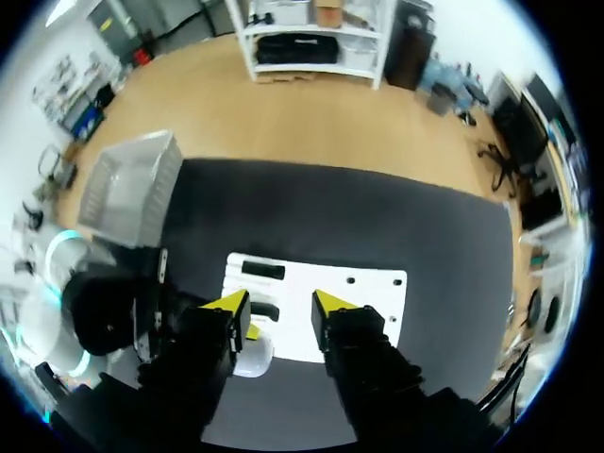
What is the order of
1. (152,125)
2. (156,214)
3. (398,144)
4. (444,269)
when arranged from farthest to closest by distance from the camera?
(152,125), (398,144), (156,214), (444,269)

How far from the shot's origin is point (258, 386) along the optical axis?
9.92 inches

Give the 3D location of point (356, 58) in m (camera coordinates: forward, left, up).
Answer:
(1.175, -0.556, 1.331)

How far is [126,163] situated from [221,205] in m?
0.371

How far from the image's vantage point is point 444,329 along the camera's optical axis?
0.239 metres

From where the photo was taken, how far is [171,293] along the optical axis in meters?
0.145

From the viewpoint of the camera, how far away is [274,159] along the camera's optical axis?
1.249m

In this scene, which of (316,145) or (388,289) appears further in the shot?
(316,145)

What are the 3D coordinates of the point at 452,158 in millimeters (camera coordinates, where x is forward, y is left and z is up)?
(1117, -1282, 489)

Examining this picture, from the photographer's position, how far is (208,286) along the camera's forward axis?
1.031ft

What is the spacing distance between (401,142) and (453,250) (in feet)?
3.968

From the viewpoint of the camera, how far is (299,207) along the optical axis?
33.9 cm

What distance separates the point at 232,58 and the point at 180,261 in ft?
8.317

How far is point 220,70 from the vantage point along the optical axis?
1.702 metres

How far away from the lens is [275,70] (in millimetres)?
1437

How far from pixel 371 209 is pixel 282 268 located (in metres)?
0.181

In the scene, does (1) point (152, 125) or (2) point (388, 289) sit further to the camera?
(1) point (152, 125)

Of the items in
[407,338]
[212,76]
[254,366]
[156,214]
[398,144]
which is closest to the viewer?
[254,366]

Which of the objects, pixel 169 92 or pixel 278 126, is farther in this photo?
pixel 169 92

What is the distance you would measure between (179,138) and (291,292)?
1.684 metres

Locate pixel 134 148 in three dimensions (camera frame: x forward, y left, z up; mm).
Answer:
(368, 388, 181)

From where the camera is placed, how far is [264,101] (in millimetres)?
1434

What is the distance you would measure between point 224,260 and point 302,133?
119.3 cm
